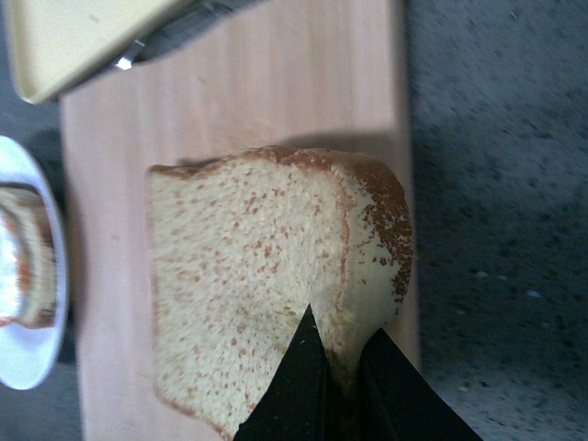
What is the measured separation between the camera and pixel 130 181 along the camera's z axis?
205 mm

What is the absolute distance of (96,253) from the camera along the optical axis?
0.232 meters

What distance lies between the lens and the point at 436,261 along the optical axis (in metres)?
0.131

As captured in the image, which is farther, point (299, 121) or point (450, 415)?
point (299, 121)

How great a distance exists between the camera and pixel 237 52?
0.156 m

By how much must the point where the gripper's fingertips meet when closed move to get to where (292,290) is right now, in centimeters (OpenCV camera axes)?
(-0.8, -0.2, 1.1)

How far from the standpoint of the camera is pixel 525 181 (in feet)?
0.376

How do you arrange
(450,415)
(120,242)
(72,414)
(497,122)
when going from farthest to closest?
(72,414)
(120,242)
(497,122)
(450,415)

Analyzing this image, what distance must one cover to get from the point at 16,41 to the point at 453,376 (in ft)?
1.280

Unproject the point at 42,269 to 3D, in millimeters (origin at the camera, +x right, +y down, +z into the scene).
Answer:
(-167, 30, 241)

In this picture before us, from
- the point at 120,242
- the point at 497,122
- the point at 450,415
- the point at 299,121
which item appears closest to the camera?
the point at 450,415

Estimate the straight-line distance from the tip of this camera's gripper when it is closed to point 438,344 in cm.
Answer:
5.9

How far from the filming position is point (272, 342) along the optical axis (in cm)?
11.7

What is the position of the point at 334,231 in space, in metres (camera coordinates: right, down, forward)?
(0.009, 0.002, 0.081)

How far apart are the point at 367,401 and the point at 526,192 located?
8.7 cm

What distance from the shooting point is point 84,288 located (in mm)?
244

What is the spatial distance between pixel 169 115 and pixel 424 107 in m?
0.122

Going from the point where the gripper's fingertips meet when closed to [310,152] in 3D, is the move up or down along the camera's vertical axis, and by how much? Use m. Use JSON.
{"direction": "up", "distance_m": 0.043}

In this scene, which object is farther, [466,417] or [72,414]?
[72,414]

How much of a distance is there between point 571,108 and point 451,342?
0.084m

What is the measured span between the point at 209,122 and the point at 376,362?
133 mm

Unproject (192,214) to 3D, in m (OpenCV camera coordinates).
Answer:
(-0.042, -0.004, 0.151)

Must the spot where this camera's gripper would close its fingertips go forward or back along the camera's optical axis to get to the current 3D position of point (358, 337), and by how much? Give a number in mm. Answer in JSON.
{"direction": "back", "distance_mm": 23}

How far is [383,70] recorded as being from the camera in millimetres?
122

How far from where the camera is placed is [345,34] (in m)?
0.128

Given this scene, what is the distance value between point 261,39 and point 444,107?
7.8 cm

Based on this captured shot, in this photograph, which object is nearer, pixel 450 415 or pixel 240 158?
pixel 450 415
